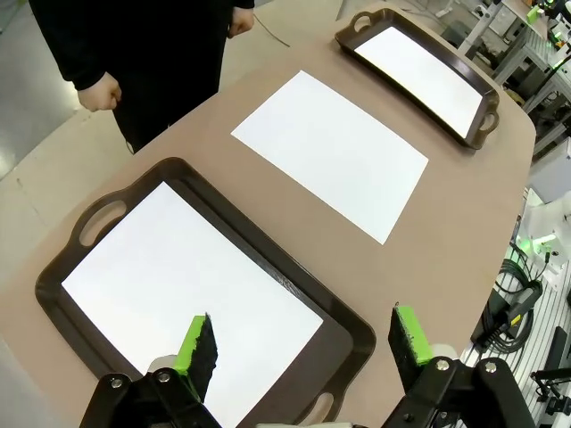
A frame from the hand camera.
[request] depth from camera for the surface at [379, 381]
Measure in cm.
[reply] 41.4
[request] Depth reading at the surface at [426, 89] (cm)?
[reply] 62.1
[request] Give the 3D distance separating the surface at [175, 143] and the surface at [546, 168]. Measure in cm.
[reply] 151.9
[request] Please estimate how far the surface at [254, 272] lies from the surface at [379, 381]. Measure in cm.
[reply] 24.2
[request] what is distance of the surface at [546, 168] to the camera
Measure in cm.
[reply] 110.1
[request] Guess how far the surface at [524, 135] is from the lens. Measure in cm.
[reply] 68.9
